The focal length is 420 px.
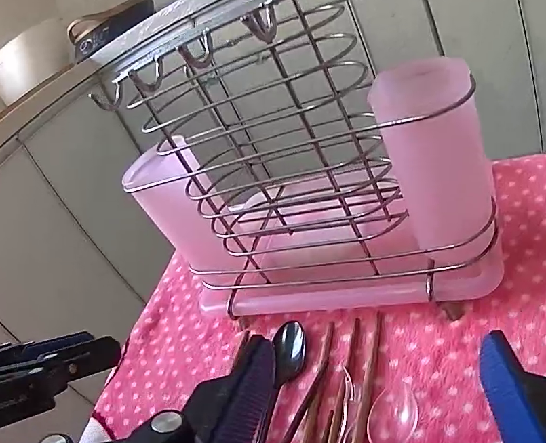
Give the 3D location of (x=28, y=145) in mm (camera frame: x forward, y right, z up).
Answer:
(932, -642, 189)

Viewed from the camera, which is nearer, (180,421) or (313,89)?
(180,421)

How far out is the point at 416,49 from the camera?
913mm

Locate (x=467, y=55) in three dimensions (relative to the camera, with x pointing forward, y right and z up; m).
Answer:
(0.884, 0.455, 0.416)

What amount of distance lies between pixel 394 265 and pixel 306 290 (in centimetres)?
7.4

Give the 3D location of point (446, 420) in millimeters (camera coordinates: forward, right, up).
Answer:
(221, 102, -125)

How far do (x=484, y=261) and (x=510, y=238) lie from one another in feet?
0.234

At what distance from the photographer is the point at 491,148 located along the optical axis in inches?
40.32

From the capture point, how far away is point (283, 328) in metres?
0.336

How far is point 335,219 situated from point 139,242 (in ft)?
3.322

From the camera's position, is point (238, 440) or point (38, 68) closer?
point (238, 440)

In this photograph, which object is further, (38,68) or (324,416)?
(38,68)

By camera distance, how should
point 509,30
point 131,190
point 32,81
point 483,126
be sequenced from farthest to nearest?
point 32,81, point 483,126, point 509,30, point 131,190

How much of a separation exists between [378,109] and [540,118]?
0.980 metres

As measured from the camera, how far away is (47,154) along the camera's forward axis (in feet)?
3.235

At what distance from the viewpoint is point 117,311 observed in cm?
111.6

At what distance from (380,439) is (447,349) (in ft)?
0.260

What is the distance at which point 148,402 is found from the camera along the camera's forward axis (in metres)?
0.359

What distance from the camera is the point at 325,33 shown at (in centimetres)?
95.5

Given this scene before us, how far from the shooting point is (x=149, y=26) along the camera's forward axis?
1.037 metres

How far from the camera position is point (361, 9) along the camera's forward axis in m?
0.887

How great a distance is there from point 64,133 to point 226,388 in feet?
3.779

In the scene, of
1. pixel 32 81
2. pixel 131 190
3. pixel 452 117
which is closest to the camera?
pixel 452 117
